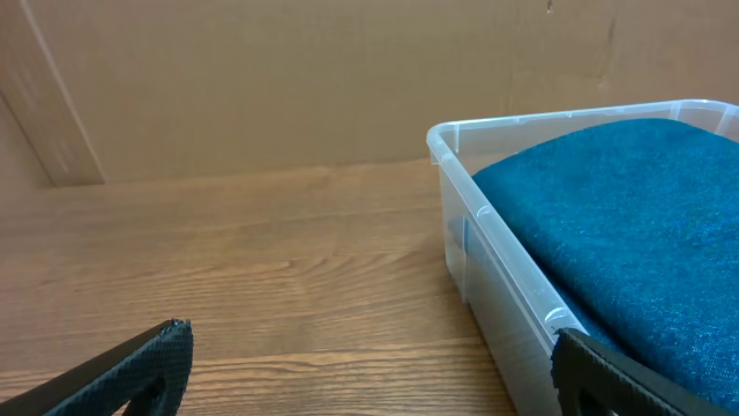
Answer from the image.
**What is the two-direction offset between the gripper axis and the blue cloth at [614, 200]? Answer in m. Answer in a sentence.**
Go 0.151 m right and 0.024 m down.

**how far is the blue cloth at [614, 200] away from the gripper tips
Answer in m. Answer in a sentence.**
I estimate 0.206 m.

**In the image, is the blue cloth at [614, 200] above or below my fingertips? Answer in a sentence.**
In the image, the blue cloth at [614, 200] is above the fingertips.

